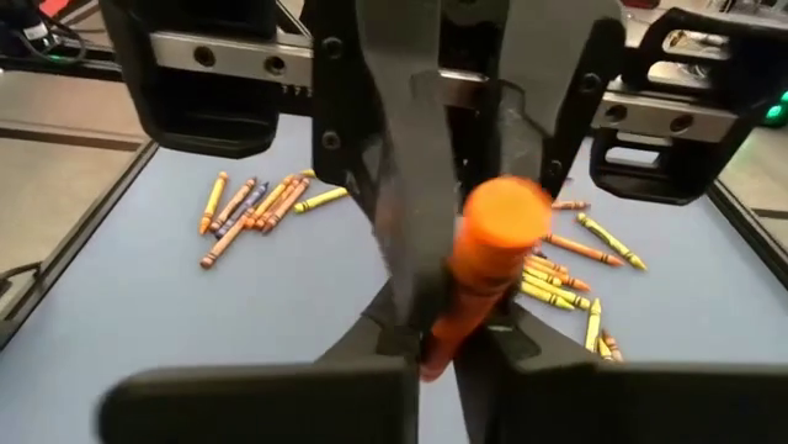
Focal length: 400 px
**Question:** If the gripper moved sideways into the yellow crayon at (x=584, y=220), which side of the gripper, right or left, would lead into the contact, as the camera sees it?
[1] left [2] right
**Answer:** 2

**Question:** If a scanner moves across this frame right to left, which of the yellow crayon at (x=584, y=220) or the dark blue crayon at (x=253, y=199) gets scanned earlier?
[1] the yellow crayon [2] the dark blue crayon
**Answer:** 1

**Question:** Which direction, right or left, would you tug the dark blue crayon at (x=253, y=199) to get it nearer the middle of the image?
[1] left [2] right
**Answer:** 2

